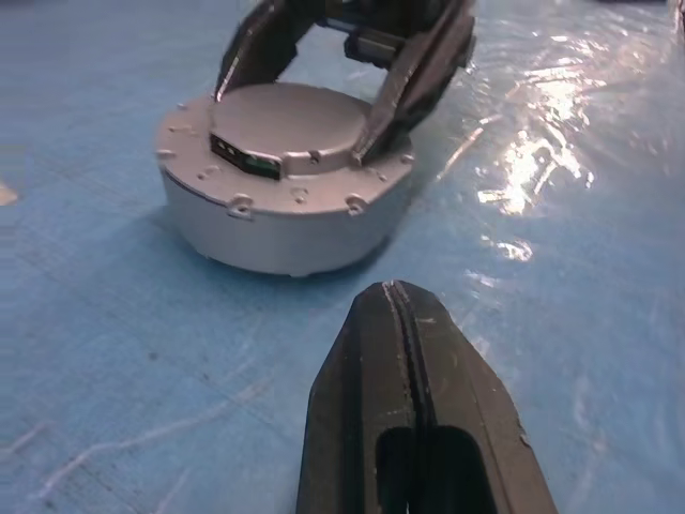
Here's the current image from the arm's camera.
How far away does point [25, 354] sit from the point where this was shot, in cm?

12.7

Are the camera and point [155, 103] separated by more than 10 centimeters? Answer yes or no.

Yes.

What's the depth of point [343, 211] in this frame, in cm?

12.8

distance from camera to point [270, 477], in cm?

10.8

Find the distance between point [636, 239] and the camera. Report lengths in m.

0.203

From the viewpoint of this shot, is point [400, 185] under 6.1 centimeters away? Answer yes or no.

No.

